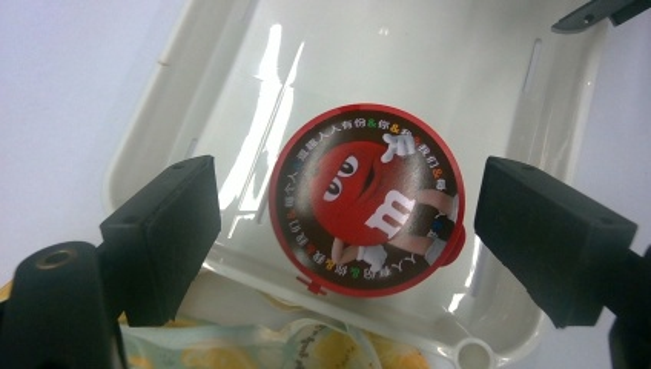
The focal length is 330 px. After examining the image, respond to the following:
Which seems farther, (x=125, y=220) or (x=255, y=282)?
(x=255, y=282)

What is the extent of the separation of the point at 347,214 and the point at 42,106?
233 mm

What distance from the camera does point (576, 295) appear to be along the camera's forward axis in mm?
68

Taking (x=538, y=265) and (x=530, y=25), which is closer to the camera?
(x=538, y=265)

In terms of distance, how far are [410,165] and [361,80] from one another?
0.353ft

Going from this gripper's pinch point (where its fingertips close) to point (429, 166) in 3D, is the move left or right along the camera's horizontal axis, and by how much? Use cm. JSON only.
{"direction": "right", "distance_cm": 2.4}

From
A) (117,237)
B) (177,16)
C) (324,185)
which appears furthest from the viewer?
(177,16)

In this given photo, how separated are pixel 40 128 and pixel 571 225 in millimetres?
283

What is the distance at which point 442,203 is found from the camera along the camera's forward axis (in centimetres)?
10.8

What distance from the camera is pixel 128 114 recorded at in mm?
213

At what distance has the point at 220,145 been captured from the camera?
20.1cm

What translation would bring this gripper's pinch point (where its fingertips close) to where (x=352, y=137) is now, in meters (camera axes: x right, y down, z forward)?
(-0.001, -0.018, 0.002)

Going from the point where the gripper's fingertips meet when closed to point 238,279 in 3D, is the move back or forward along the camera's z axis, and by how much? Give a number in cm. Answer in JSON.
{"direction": "forward", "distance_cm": 3.7}

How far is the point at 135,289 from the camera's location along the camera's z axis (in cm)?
6.9

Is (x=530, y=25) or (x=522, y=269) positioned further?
(x=530, y=25)

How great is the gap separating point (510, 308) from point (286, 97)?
0.163 meters

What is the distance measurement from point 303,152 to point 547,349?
0.158 m

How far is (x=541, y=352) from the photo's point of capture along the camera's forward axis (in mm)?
165

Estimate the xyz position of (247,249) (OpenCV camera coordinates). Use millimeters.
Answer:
(-44, 36, 187)

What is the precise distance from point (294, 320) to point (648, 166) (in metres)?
0.202

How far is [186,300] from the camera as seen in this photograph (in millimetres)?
183

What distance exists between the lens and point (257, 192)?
19.3 cm

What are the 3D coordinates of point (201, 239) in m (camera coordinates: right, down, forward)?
(-0.033, 0.015, 0.090)

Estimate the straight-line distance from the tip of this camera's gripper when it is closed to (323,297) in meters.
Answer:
0.063

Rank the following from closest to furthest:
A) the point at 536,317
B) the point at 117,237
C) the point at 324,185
the point at 117,237
the point at 324,185
the point at 536,317

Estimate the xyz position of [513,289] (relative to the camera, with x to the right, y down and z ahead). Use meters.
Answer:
(0.090, 0.050, 0.160)

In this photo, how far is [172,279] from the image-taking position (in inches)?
2.97
